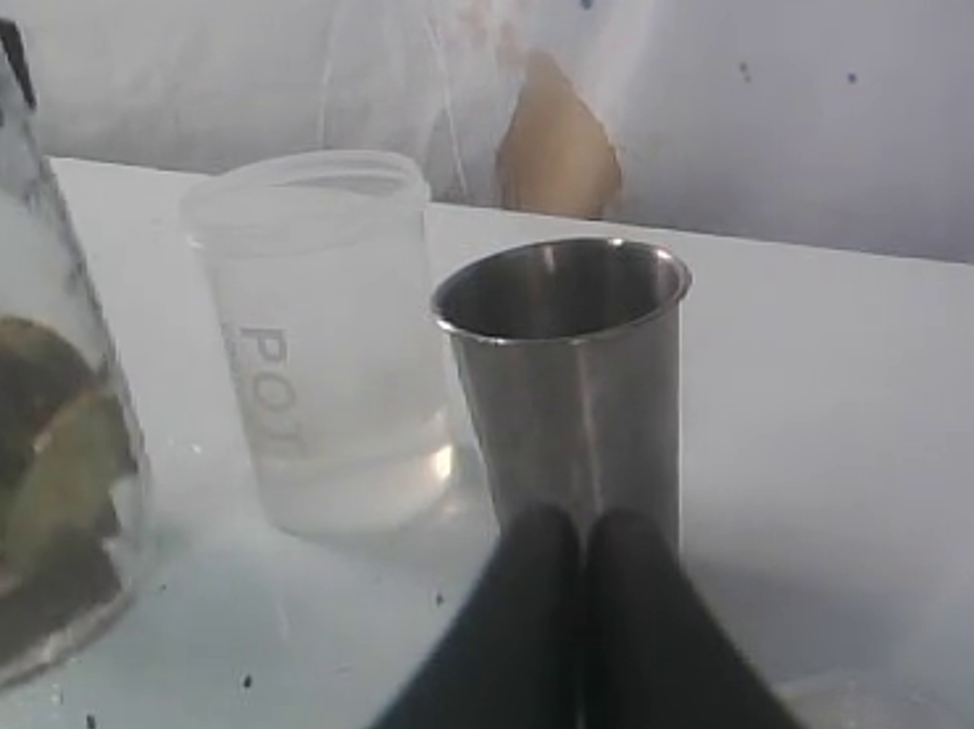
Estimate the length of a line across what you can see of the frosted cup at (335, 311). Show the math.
Real size ~ 16.7 cm
Endpoints: (293, 156), (394, 524)
Size in the image = sqrt((394 - 293)**2 + (524 - 156)**2) = 382 px
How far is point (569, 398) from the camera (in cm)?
40.9
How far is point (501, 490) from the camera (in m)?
0.431
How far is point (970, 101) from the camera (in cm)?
79.5
